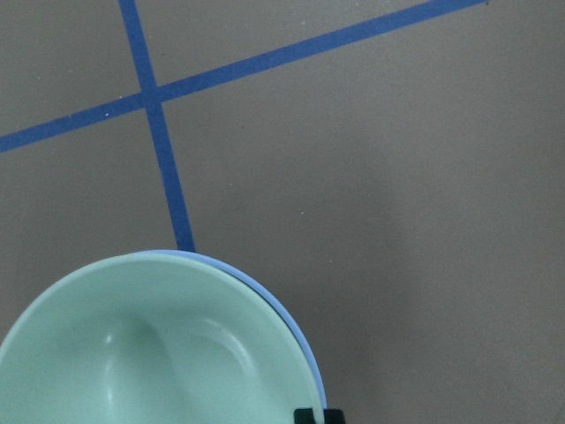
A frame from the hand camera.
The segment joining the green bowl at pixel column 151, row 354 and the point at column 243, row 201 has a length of 0.092m.
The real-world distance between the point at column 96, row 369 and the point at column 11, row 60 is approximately 0.198m.
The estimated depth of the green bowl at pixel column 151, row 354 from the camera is 0.196m.
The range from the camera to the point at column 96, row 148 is 0.243m.
